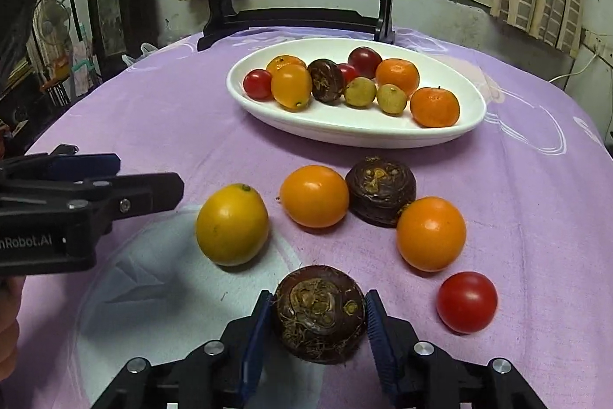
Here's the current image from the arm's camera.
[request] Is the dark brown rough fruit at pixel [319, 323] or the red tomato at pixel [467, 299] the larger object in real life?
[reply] the dark brown rough fruit
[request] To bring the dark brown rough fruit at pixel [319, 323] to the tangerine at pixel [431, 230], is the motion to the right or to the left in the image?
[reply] right
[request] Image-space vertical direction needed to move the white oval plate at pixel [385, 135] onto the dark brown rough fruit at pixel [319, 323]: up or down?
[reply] down
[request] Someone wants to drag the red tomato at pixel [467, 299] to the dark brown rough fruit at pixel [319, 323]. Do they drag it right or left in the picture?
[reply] left
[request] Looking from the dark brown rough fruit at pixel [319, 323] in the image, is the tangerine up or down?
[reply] up
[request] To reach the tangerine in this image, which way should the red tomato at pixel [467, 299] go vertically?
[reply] up
